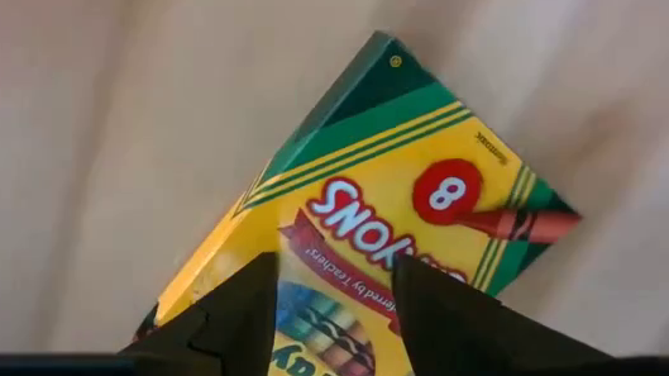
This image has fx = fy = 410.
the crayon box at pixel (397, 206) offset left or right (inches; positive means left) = -0.5
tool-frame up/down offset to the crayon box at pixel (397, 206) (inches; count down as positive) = -0.8
